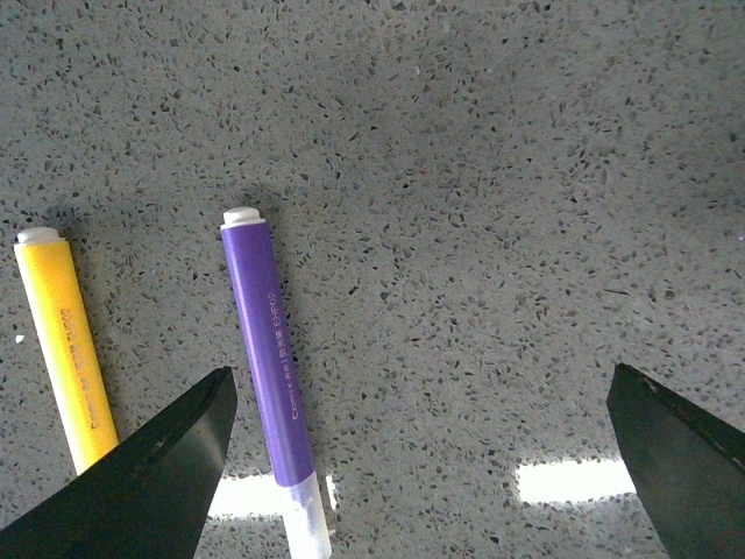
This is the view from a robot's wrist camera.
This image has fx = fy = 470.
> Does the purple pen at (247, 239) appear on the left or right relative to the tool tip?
Should be left.
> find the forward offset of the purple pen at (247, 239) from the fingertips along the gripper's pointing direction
Looks like 0.061 meters.
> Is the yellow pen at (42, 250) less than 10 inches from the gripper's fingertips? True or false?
True.
